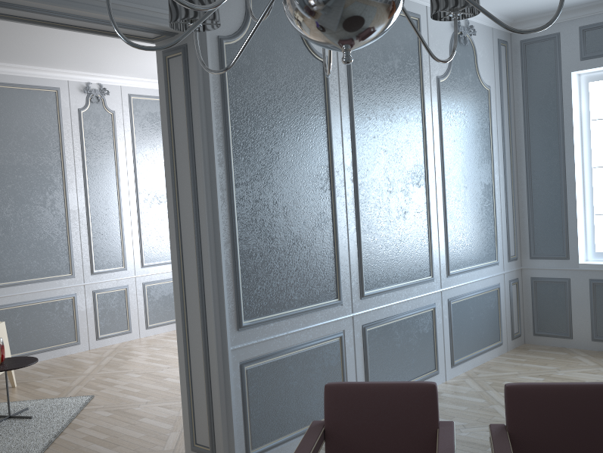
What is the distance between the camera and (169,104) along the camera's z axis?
3345 millimetres

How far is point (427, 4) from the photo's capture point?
15.4 feet

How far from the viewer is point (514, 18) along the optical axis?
5500 millimetres

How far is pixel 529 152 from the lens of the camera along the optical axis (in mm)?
5622

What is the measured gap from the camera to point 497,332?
5.40 m

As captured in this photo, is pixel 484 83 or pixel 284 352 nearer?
pixel 284 352

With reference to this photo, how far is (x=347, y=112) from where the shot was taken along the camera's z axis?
4.00m

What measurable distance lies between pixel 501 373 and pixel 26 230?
439 cm

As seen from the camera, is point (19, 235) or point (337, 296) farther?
point (19, 235)

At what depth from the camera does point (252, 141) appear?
3.43 meters

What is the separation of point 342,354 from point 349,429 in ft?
4.29

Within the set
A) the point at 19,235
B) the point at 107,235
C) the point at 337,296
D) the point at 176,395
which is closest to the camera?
the point at 337,296

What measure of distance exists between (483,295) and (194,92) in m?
3.02

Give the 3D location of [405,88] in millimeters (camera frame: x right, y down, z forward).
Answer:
(691, -920, 4463)

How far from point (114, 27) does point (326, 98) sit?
8.73 ft

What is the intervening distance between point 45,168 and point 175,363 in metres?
2.25

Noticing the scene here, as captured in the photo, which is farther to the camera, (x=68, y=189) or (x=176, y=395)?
(x=68, y=189)

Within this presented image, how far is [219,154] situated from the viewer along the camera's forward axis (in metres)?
3.26

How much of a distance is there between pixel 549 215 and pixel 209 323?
11.3 feet

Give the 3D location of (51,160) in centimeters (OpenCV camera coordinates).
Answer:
(-239, -63, 649)

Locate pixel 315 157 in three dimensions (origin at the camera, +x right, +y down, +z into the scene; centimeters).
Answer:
(8, -39, 378)

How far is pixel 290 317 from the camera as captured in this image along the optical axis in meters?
3.62

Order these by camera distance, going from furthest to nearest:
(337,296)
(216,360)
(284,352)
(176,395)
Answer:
(176,395) → (337,296) → (284,352) → (216,360)
